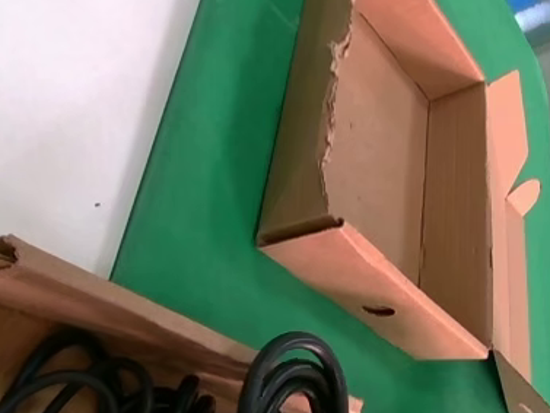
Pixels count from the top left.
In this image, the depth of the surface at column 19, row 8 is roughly 23.3cm.
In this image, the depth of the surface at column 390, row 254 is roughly 40.3cm.
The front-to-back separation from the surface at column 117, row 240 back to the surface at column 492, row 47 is 47.4cm.
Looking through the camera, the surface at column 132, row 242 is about 24.0cm away.
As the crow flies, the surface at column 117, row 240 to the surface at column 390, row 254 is 22.2cm.
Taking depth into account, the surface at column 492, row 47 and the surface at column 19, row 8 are 61.4cm apart.
